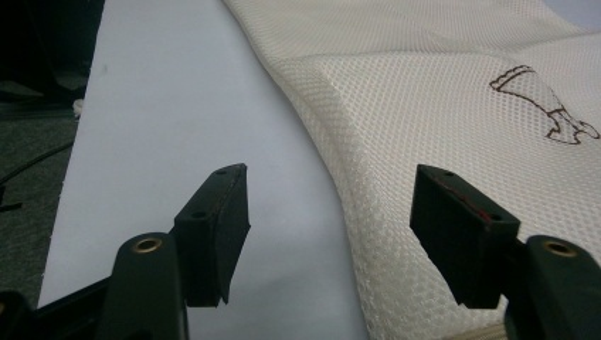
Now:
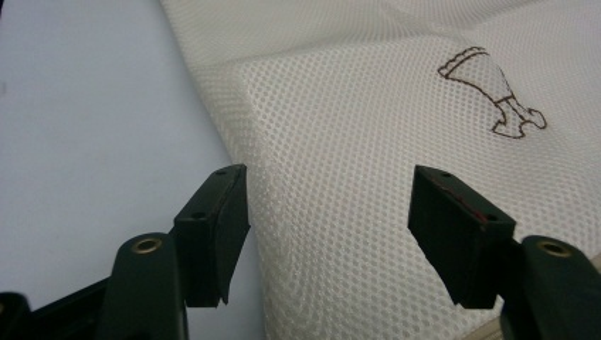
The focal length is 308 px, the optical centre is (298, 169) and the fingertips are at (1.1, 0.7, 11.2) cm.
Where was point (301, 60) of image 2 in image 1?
[372, 60]
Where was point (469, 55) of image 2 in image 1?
[520, 72]
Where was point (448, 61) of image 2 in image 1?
[499, 76]
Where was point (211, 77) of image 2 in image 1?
[295, 66]
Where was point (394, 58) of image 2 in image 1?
[451, 69]
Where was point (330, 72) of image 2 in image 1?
[393, 75]
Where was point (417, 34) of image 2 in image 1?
[469, 52]
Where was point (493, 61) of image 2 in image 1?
[542, 80]
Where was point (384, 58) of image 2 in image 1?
[443, 68]
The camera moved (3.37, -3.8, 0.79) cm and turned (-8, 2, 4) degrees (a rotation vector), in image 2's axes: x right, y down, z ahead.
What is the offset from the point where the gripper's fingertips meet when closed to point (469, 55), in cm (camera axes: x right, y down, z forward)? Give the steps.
Match in image 1: (520, 72)
Lens distortion: small
Corrected for the turn = (520, 72) rotated by (8, -2, -4) degrees = (508, 10)
Parallax in y = 10 - 55 = -45 px
Pixels from centre = 10 - 169 = -159 px
Depth = (focal length · move down - pixels from centre · move ahead) / parallax = (308 · (-3.8) - (-159) · 0.79) / (-45) = (-1170.4 - (-125.61)) / (-45) = -1044.79 / (-45) = 23.2 cm
Right of the camera ≈ 13.1 cm
Down from the camera ≈ -8.6 cm
From the fingertips = (right, down, depth) - fingertips = (13.1, -8.6, 23.2) - (1.1, 0.7, 11.2) = (12.0, -9.3, 12.0) cm
Between the fingers? no
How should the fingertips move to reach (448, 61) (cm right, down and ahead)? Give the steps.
Match in image 1: (499, 76)
Lens distortion: small
Corrected for the turn = (499, 76) rotated by (8, -2, -4) degrees = (486, 15)
Parallax in y = 15 - 61 = -46 px
Pixels from centre = 15 - 169 = -154 px
Depth = (focal length · move down - pixels from centre · move ahead) / parallax = (308 · (-3.8) - (-154) · 0.79) / (-46) = (-1170.4 - (-121.66)) / (-46) = -1048.74 / (-46) = 22.8 cm
Right of the camera = (x - centre x) · depth / focal length = (448 - 298) · 22.8 / 308 = 11.1 cm
Down from the camera = (y - centre y) · depth / focal length = (61 - 169) · 22.8 / 308 = -8.0 cm
From the fingertips = (right, down, depth) - fingertips = (11.1, -8.0, 22.8) - (1.1, 0.7, 11.2) = (10.0, -8.7, 11.6) cm
Between the fingers? no
